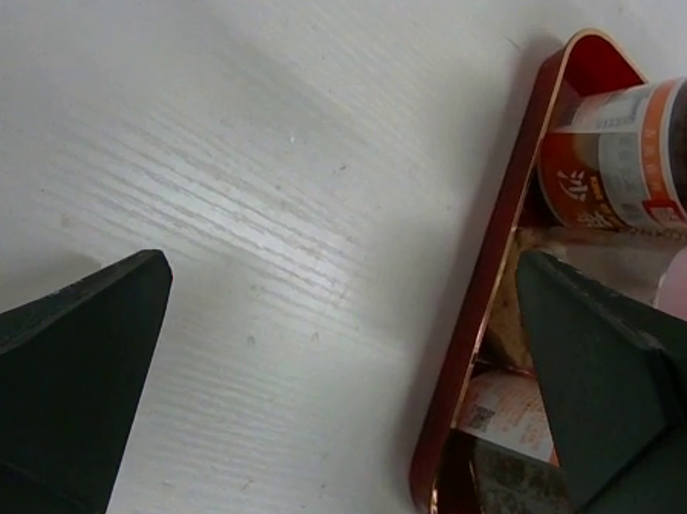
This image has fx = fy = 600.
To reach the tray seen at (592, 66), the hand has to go right.
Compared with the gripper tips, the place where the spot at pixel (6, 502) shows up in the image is lower.
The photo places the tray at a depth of 29.9 centimetres.
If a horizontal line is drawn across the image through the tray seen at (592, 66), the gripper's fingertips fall below it.
